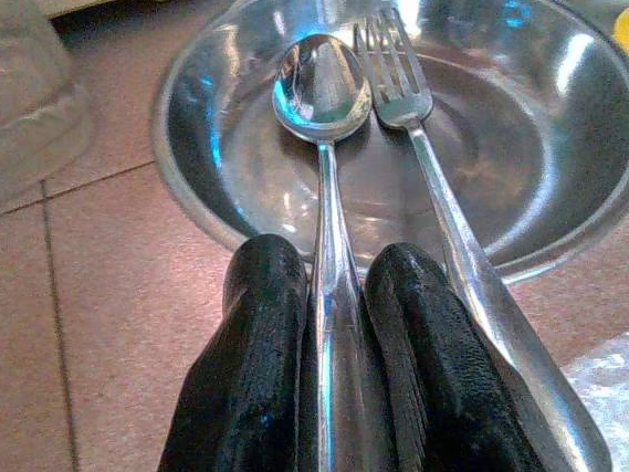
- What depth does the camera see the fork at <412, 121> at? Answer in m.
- Estimated at 0.173 metres.
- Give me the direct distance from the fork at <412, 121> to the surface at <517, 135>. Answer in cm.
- That's roughly 4.1 centimetres.
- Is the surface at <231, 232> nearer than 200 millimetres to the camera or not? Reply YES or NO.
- YES
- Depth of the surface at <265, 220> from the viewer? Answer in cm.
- I'd estimate 15.9 centimetres.
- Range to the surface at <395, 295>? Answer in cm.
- 7.8 centimetres, roughly.
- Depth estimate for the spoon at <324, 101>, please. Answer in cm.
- Close to 17.0 centimetres.
